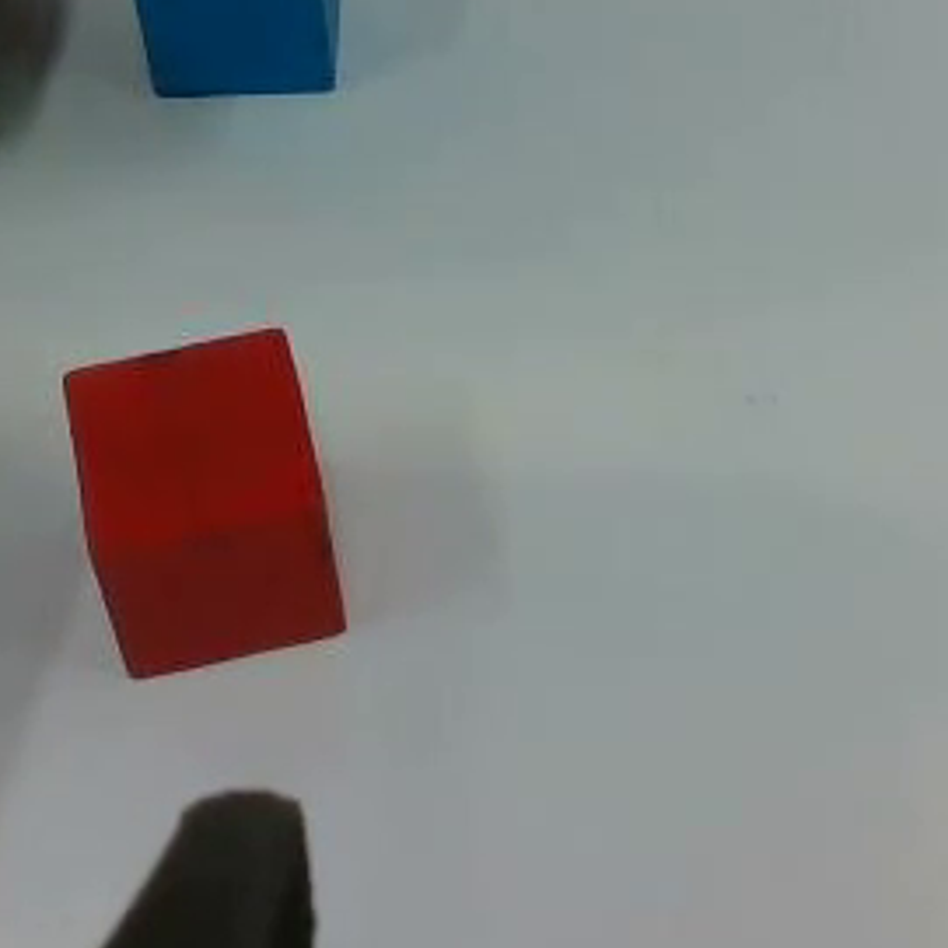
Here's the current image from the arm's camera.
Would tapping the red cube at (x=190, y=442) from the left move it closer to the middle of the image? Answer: Yes
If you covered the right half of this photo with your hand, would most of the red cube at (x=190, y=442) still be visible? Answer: Yes
